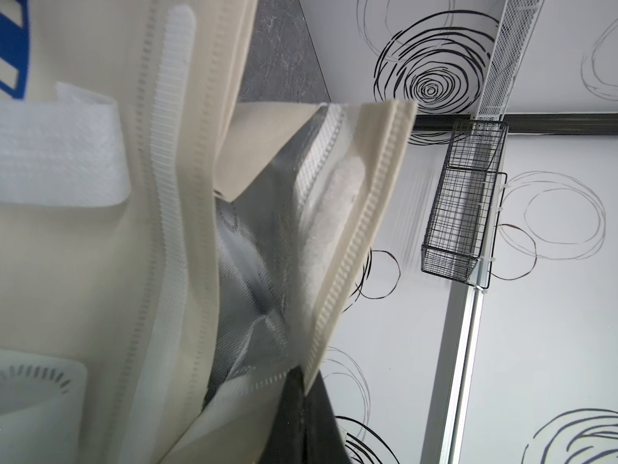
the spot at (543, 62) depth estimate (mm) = 525
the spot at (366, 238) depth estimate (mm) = 85
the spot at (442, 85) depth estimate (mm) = 642
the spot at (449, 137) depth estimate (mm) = 734
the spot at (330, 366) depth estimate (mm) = 621
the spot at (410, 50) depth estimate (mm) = 593
